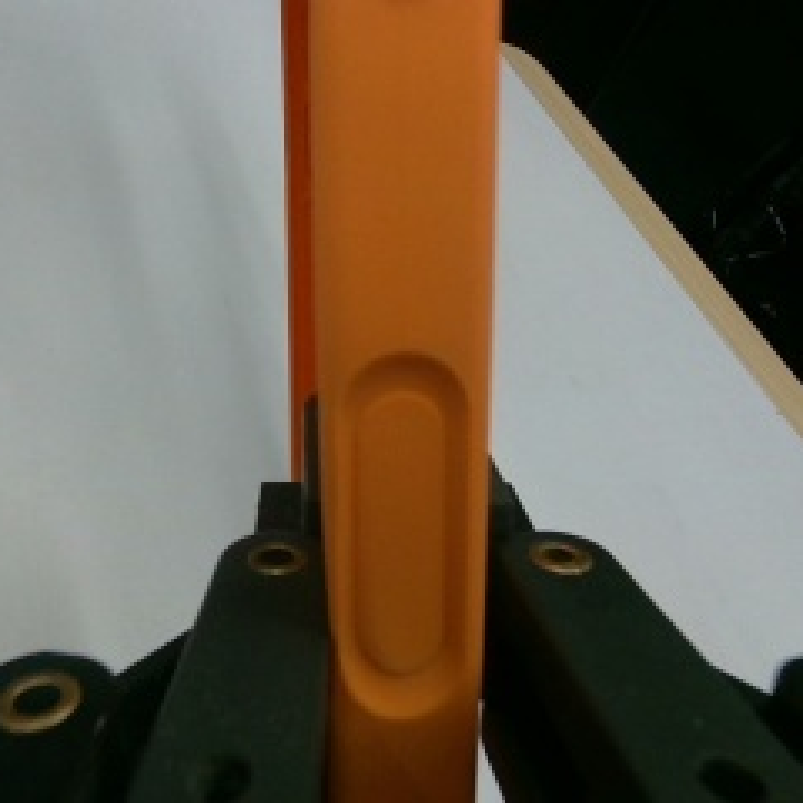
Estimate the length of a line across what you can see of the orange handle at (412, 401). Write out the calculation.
Physical size ≈ 1.3 cm
Opposite edges: (322, 401), (486, 401)
Size in the image = 486 − 322 = 164 px
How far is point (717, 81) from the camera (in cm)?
136.4
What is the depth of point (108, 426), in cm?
21.0
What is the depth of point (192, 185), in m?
0.294
